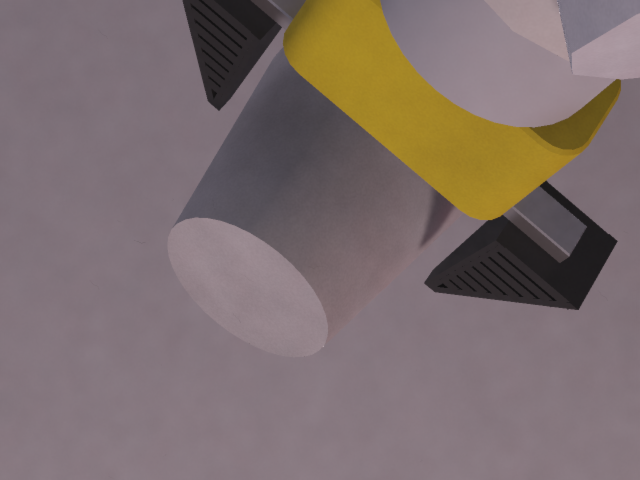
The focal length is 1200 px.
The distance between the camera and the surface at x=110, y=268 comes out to one hundred twenty-two centimetres.
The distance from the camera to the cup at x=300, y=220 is thirty-seven centimetres.
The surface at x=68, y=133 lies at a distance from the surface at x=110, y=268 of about fourteen centimetres.
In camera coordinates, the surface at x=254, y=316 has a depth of forty centimetres.
